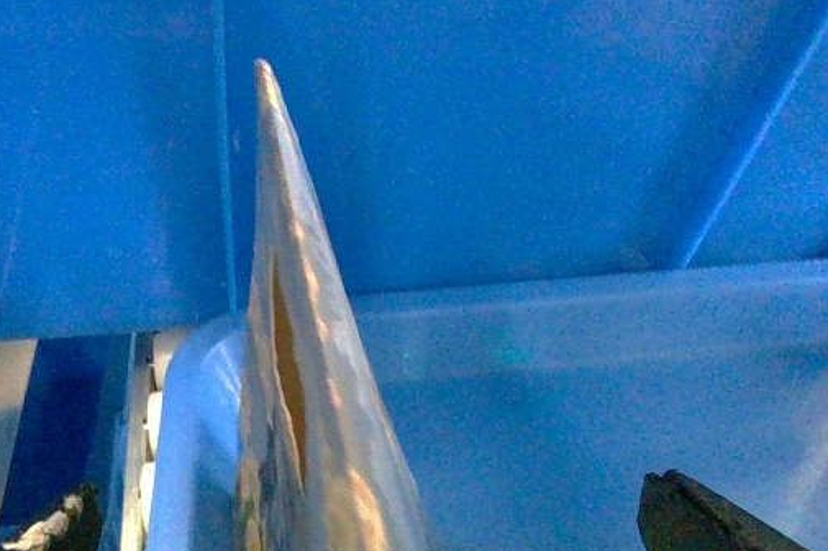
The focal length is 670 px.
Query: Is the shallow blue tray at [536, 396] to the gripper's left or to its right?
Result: Right
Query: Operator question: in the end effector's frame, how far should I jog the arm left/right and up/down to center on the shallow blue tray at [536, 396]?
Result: 8.2 centimeters right; 8.6 centimeters down
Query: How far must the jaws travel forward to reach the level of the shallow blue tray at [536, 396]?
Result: Approximately 15.5 centimeters
